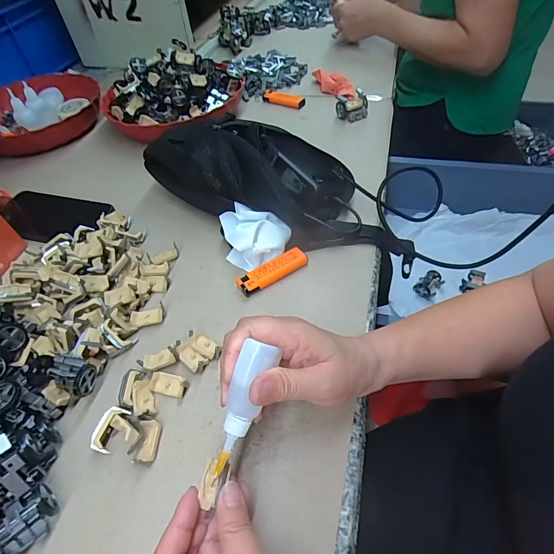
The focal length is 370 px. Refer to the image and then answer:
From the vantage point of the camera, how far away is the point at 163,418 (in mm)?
315

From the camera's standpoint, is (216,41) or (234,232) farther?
(216,41)

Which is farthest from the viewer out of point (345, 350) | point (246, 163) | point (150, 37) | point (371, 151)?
point (150, 37)

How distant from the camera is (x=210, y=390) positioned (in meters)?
0.326

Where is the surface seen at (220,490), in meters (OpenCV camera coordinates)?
(-0.037, 0.138, 0.238)

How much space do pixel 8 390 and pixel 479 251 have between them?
31.13 inches

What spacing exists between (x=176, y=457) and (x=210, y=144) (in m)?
0.343

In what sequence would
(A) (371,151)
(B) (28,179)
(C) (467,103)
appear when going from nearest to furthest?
(B) (28,179), (A) (371,151), (C) (467,103)

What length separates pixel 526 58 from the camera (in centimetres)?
71.9

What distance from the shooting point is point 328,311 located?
0.373 m

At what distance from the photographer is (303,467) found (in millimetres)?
281

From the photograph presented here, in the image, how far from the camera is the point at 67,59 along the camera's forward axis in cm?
90.4

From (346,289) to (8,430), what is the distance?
321mm

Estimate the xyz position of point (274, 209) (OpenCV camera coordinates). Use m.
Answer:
(-0.002, -0.077, 0.417)

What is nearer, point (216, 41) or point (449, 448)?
point (449, 448)

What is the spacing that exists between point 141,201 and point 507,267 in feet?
2.234

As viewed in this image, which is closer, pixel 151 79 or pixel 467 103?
pixel 151 79

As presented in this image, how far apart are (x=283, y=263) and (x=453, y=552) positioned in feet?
1.004

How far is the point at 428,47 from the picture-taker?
2.257 feet

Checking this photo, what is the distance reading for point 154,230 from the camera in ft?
1.550

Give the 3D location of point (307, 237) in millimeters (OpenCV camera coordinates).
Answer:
(34, -45, 420)

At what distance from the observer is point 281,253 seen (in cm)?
41.6

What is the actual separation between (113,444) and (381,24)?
85.0cm
